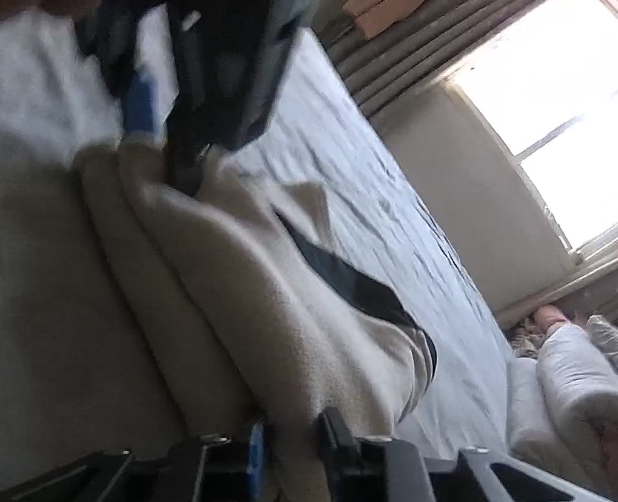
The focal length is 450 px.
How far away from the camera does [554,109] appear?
7.407ft

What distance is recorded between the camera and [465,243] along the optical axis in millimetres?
2364

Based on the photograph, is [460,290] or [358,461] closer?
[358,461]

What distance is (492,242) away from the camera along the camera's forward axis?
231.1 centimetres

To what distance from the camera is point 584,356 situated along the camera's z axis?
0.775m

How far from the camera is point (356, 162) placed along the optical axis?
835 mm

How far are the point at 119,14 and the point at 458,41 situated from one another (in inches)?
100.65

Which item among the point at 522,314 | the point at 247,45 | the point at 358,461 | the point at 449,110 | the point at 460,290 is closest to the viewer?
the point at 358,461

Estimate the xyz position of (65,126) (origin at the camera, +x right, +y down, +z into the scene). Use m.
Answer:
(-0.120, -0.066, 0.196)

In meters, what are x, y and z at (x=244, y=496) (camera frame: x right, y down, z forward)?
(-0.014, 0.052, 0.086)

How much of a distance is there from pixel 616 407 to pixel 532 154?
212.1 cm

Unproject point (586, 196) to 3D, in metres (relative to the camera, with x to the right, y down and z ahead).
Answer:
(1.592, -0.360, 2.235)

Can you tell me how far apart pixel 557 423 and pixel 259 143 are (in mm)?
591

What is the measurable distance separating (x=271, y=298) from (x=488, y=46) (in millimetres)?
2628

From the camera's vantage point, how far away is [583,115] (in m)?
2.185

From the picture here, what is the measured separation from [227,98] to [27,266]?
9.2 cm

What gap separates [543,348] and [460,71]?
193.2 centimetres

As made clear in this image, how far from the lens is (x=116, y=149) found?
0.188 m

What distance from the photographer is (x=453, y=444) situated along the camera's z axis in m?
0.393

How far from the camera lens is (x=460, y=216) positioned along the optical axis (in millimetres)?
2382

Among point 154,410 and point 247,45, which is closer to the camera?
point 247,45

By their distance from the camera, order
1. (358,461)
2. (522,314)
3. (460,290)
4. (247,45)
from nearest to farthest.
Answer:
(358,461) → (247,45) → (460,290) → (522,314)
